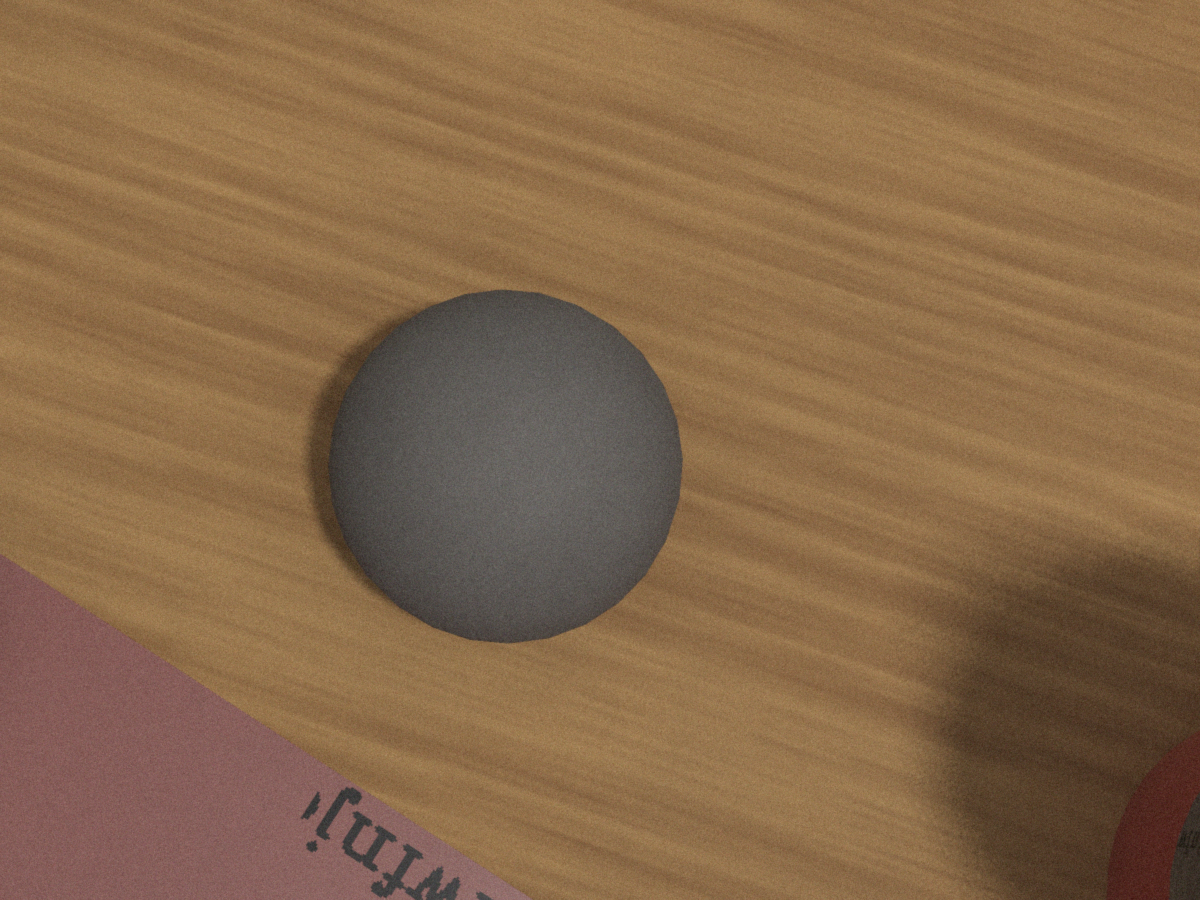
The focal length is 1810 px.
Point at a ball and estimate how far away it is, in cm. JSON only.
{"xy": [505, 466], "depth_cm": 30.9}
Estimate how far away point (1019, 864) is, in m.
0.36
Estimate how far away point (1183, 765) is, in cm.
34.7
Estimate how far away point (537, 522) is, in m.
0.31
